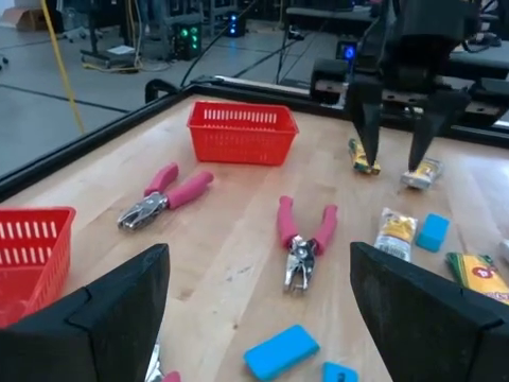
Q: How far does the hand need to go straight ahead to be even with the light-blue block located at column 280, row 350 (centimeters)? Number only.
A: 8.9
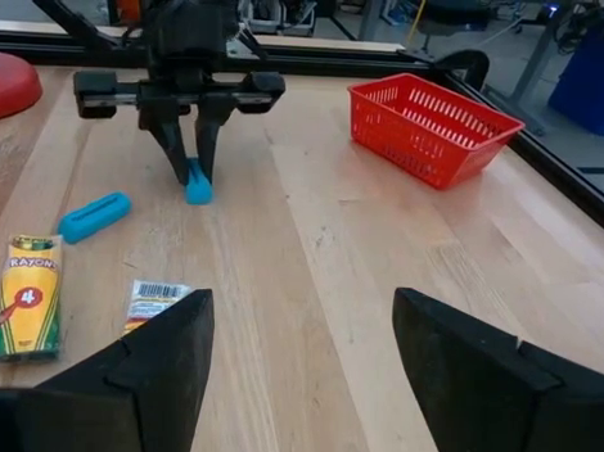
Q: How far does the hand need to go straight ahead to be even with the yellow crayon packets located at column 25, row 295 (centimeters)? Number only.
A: 12.0
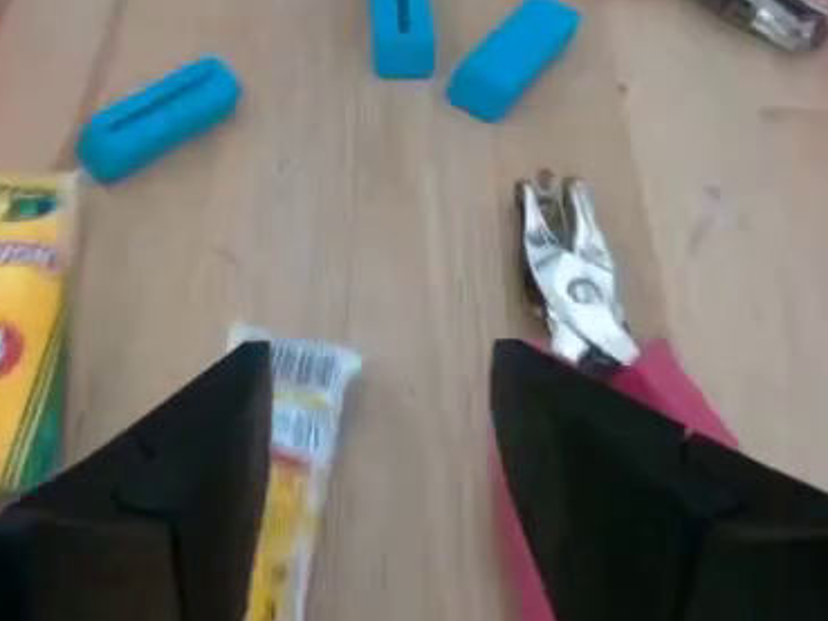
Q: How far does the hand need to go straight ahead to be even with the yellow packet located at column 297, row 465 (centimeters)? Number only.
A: 4.6
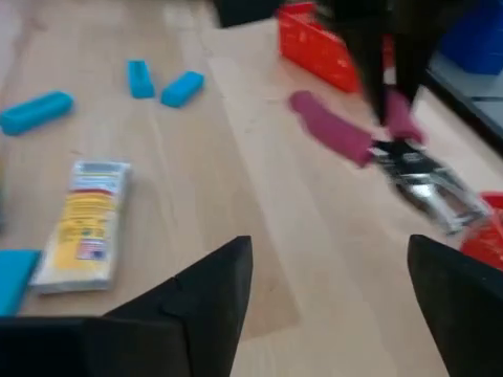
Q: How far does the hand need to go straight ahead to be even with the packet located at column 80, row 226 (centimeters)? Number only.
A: 8.6
